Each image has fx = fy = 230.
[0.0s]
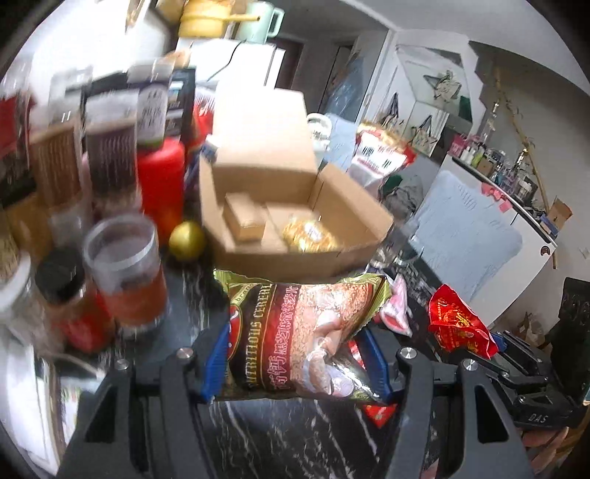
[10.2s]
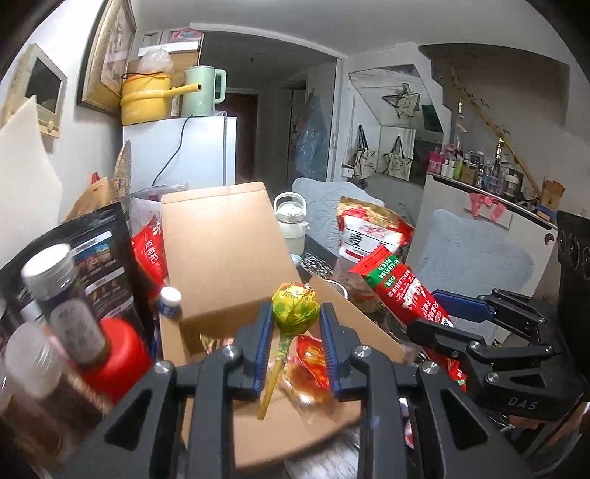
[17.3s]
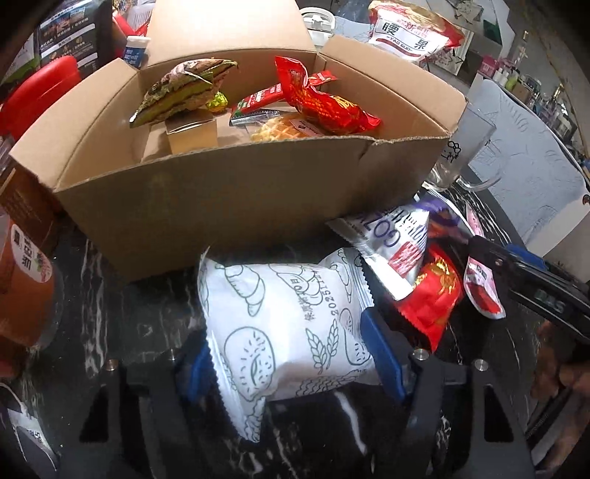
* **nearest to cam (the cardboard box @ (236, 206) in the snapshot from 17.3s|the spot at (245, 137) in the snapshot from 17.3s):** the cardboard box @ (236, 206) in the snapshot from 17.3s
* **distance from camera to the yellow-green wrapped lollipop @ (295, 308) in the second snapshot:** 11 cm
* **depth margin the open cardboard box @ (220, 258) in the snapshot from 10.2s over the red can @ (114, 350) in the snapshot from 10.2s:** 21 cm
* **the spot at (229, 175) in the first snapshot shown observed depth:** 41 cm
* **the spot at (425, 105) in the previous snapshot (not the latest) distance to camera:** 204 cm
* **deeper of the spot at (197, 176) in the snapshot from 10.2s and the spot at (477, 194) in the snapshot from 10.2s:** the spot at (477, 194) in the snapshot from 10.2s
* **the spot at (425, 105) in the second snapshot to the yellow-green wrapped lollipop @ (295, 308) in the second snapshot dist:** 312 cm
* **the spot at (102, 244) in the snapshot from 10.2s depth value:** 22 cm
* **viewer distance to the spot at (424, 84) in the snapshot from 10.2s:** 112 cm
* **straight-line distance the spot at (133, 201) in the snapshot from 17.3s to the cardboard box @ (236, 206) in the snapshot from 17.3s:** 5 cm
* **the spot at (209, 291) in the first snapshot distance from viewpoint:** 29 cm
